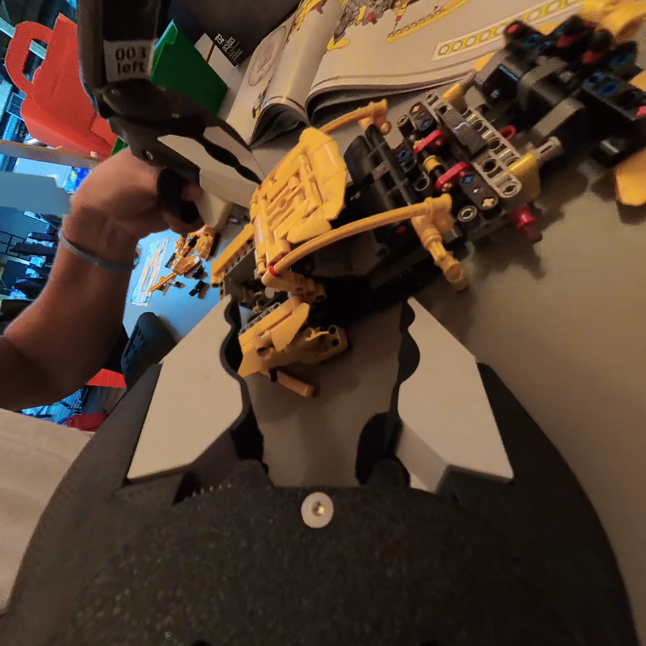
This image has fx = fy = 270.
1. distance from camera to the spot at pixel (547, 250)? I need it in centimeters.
Looks like 11.6 centimeters.
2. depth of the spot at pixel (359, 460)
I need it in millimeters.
Estimated at 148 millimeters.
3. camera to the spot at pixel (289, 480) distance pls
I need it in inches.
Depth: 6.9 inches.
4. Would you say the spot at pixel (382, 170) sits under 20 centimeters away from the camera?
Yes
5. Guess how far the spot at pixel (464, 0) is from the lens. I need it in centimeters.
17.6 centimeters.
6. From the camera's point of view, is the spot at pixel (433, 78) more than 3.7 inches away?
Yes
